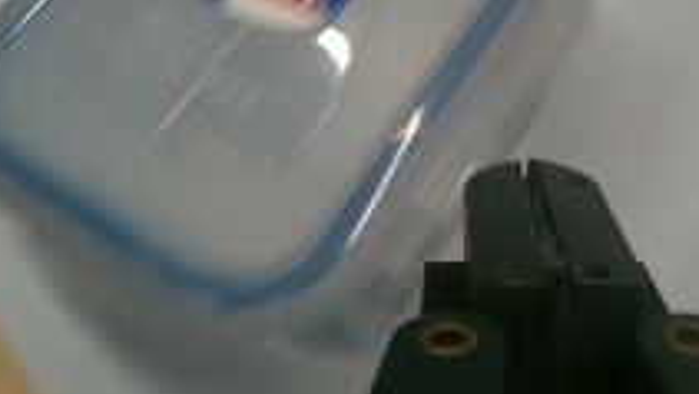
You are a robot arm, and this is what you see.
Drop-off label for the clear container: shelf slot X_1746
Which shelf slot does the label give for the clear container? The label gives shelf slot X_1746.
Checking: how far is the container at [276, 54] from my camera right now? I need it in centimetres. 13.2 centimeters
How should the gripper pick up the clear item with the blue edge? Grip it gently by its edge.
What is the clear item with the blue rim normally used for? It is normally used for storing things such as food.
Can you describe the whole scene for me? A clear container with a blue rim sits on a pale surface, and part of a colored label shows near the top of the photo. A black gripper with closed jaws is at the lower right. The picture is somewhat blurry.
